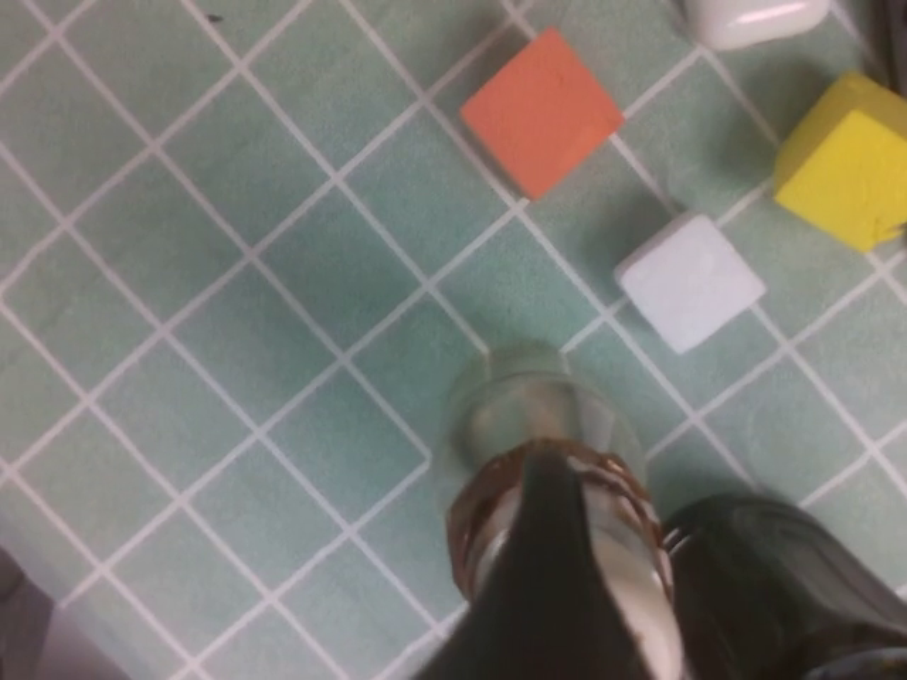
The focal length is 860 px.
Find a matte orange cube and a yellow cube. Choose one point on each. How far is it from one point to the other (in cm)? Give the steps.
Matte orange cube: at (543, 114), depth ≈ 28.0 cm
Yellow cube: at (842, 162), depth ≈ 27.5 cm
Offset across the image ≈ 9.5 cm
Depth offset = 28.0 − 27.5 = 0.5 cm
Total distance = √(offset across the image² + depth offset²) = √(9.5² + 0.5²) = 9.5 cm
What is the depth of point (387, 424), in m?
0.340
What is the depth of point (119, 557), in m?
0.357
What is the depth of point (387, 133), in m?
0.318
